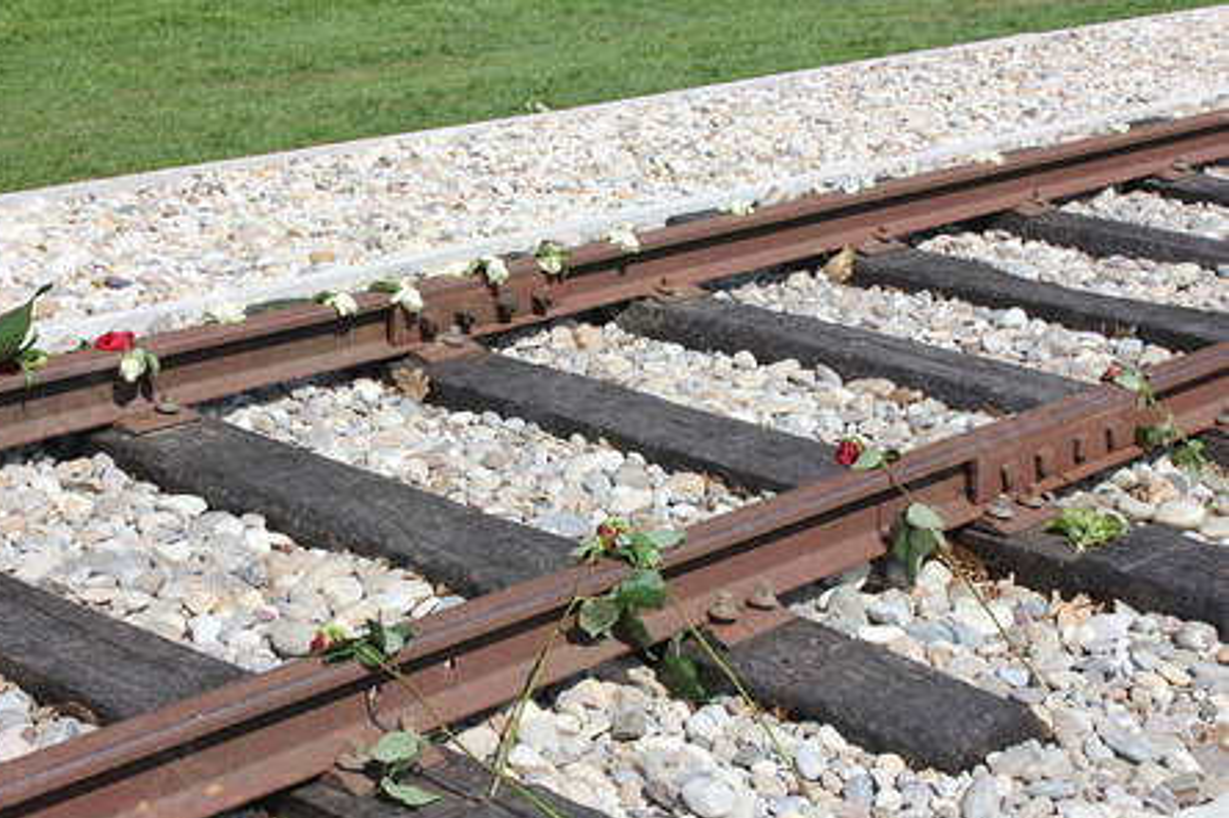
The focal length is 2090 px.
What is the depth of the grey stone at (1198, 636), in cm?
478.5
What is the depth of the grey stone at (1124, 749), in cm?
428.1
